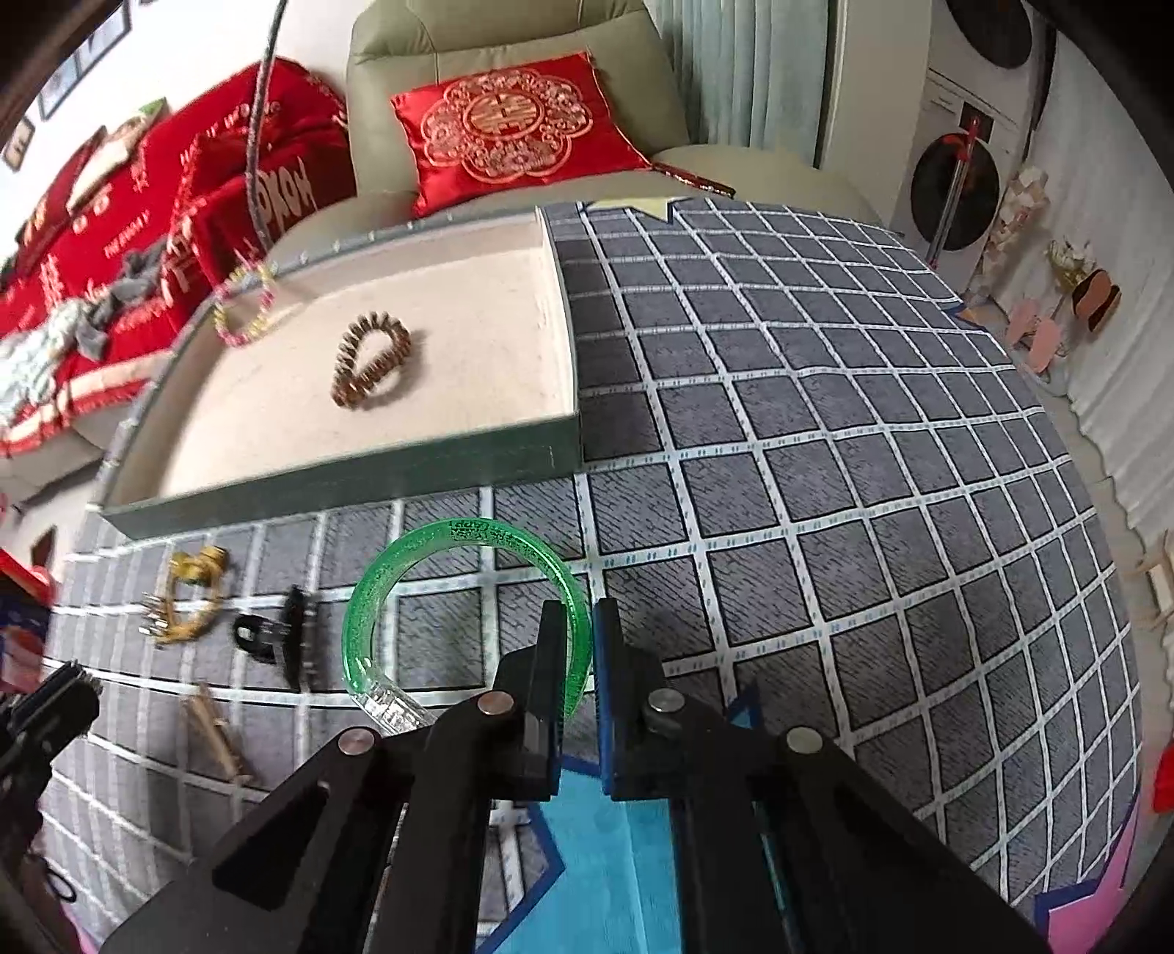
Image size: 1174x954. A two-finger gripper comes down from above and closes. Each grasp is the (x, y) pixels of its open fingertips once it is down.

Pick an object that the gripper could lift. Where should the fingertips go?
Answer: [[222, 641], [342, 630]]

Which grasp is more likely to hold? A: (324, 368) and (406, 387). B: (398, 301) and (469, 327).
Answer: A

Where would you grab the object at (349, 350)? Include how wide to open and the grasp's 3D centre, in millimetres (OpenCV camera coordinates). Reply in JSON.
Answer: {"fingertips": [[335, 364], [391, 388]], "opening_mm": 53, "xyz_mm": [-116, -68, 219]}

